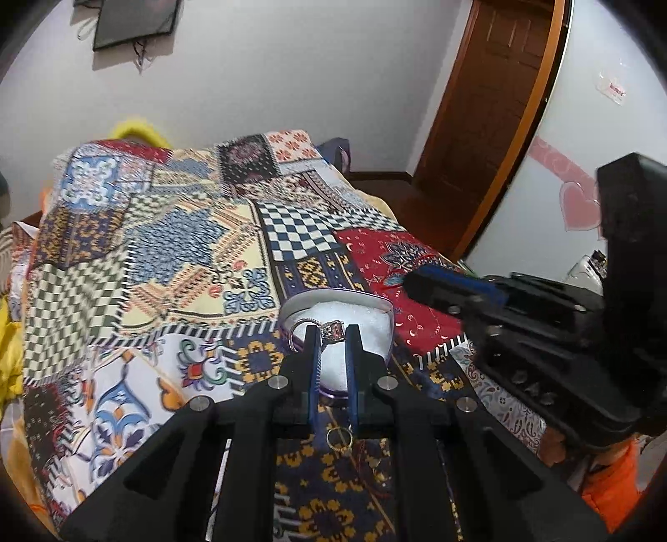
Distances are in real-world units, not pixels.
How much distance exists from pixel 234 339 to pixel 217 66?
1.29 m

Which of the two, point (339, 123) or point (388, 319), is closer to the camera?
point (388, 319)

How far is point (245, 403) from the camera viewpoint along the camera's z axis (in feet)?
0.22

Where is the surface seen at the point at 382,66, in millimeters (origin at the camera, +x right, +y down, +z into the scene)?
(310, -1312, 1255)

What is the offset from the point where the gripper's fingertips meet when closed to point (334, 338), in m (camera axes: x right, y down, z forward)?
(0.000, 0.021, 0.070)

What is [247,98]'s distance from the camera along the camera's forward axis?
1.05 m

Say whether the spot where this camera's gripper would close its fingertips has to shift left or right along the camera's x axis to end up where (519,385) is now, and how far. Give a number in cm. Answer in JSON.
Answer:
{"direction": "right", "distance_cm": 6.7}

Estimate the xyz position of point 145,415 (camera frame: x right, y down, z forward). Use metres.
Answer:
(-0.129, 0.100, 0.118)

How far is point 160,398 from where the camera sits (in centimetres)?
13.5

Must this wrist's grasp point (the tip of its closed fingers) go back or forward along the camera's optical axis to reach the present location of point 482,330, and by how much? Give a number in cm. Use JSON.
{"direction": "back", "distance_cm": 3.9}

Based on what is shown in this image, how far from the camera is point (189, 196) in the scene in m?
0.42

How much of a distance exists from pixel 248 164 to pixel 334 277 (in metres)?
0.47

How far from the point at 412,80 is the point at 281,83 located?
1.00 meters

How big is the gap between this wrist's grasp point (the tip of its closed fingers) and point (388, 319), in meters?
0.10

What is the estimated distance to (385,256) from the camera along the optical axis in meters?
0.32

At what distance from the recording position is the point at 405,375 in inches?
8.08

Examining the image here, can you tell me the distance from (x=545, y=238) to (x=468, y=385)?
1007mm

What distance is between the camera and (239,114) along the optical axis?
1.10 m

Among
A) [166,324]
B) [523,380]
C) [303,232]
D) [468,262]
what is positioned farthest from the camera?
[468,262]

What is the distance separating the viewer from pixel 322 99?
1.27m

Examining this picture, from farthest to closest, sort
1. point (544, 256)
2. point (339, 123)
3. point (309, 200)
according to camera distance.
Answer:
point (339, 123) → point (544, 256) → point (309, 200)

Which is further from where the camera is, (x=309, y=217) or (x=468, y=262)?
(x=468, y=262)

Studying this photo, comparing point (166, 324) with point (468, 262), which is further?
point (468, 262)

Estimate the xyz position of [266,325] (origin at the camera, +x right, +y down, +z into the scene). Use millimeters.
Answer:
(-64, 53, 229)

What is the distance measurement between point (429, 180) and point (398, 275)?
195.2cm

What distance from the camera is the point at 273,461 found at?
0.05 m

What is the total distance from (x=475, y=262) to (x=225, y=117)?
1.49 metres
